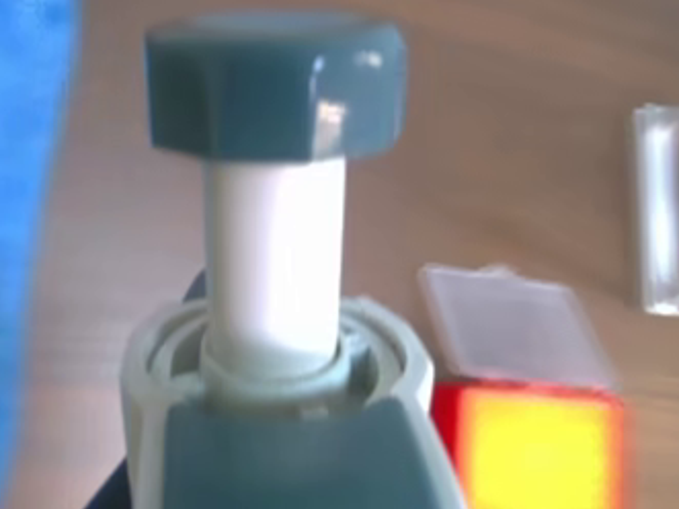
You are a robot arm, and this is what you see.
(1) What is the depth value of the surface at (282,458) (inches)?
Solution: The camera is 2.8 in from the surface at (282,458).
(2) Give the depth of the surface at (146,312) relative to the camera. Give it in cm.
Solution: Approximately 39.3 cm.
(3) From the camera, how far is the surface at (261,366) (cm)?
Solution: 7.4 cm from the camera.
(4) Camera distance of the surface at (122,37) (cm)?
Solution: Estimated at 40.9 cm.
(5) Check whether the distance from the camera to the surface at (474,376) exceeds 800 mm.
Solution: No
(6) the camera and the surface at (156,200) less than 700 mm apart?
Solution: Yes
